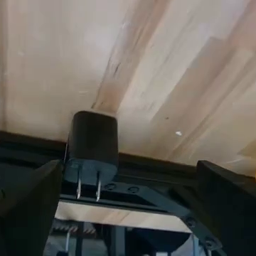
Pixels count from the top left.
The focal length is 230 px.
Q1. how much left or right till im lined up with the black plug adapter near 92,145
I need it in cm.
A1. 2.1 to the left

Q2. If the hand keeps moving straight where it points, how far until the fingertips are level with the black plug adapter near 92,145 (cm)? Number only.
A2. 3.7

